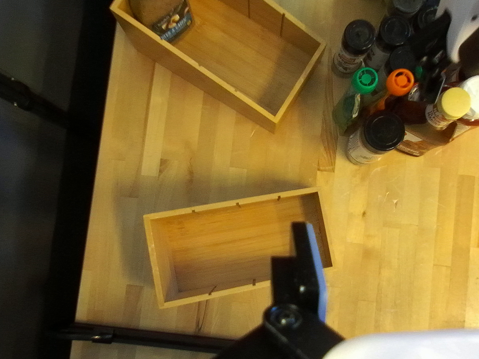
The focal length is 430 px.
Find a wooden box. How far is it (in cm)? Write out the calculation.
Position in the image: (215, 242)
Endpoints: (151, 262), (325, 232)
Apparent size = √((325 − 151)² + (262 − 232)²) = 177 px
True size ≈ 26.2 cm
Depth = focal length × true size / apparent size = 430 × 26.2 / 177 = 63.6 cm
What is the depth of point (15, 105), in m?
0.718
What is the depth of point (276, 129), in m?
0.671
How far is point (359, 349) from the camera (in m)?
0.078
